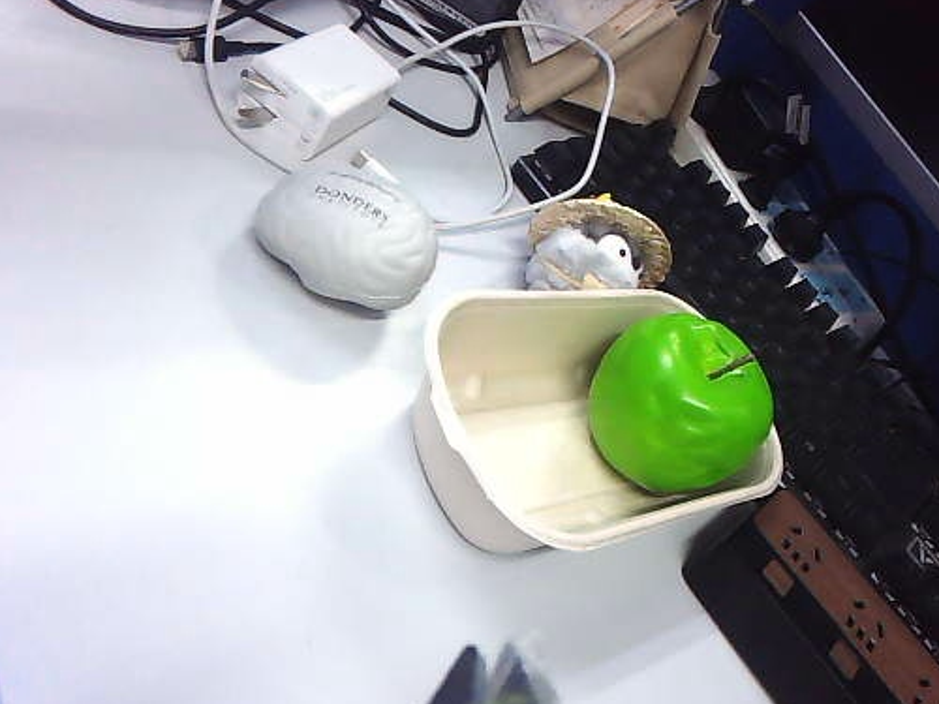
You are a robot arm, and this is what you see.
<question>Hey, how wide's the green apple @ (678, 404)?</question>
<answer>approximately 80 mm</answer>
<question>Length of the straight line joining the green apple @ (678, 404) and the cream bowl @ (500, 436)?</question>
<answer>approximately 79 mm</answer>
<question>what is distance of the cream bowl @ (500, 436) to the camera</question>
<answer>approximately 376 mm</answer>
